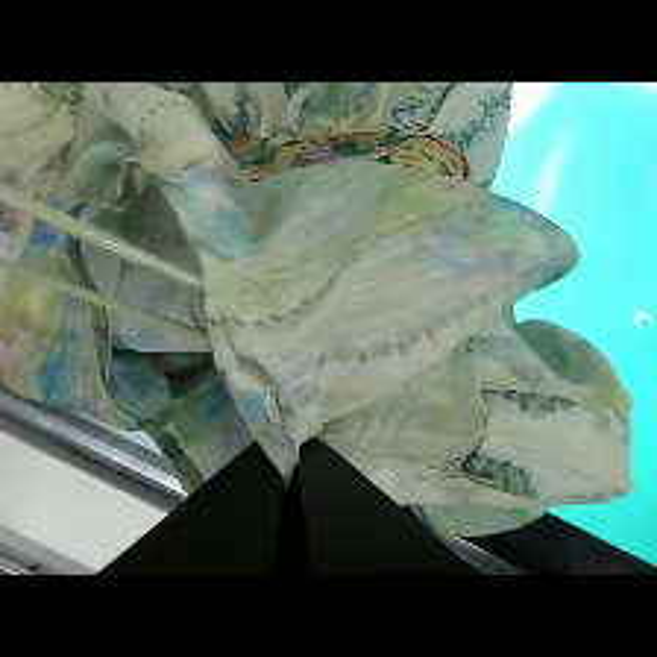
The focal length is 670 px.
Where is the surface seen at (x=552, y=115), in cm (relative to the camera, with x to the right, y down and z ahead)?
(14.5, -13.3, 36.6)

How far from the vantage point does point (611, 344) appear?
1.272ft

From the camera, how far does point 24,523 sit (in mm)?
458

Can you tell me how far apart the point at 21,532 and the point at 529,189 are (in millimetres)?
389

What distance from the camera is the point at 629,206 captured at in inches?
14.62

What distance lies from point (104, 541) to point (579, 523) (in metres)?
0.304

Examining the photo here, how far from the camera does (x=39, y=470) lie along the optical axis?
0.452 m

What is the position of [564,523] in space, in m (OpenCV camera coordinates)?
(0.171, 0.099, 0.415)

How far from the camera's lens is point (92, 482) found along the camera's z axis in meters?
0.447

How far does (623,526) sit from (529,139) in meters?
0.236

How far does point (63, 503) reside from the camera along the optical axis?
0.451m

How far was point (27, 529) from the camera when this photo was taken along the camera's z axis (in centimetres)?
45.8

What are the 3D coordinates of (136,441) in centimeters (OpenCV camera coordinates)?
(-9.8, 5.2, 44.2)

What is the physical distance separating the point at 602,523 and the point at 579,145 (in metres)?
0.223

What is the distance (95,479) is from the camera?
447mm

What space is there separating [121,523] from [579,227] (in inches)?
13.25

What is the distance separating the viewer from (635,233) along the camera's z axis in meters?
0.374
